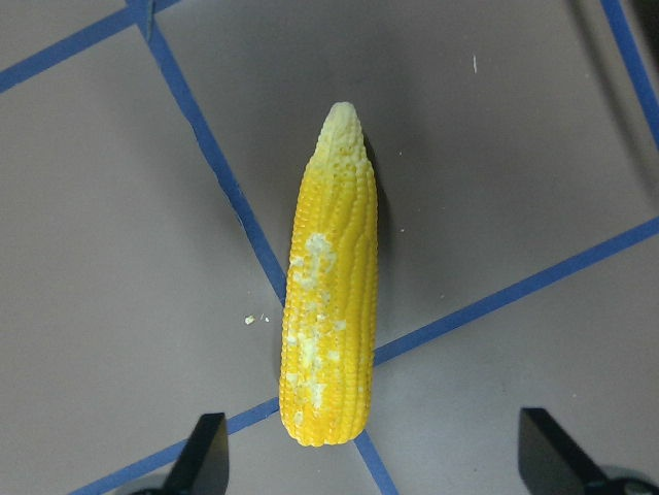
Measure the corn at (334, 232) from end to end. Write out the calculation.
Actual span ~ 18.1 cm
Endpoints: (321, 445), (343, 102)
Apparent span = sqrt((343 - 321)**2 + (445 - 102)**2) = 344 px
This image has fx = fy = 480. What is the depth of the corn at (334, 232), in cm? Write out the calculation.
Depth = focal length * actual span / apparent span = 480 * 18.1 / 344 = 25.3 cm
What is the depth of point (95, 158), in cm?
27.1
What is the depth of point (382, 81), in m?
0.27
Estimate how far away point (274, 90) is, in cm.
26.8
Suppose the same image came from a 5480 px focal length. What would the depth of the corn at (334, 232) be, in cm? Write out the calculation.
Depth = focal length * actual span / apparent span = 5480 * 18.1 / 344 = 288.3 cm
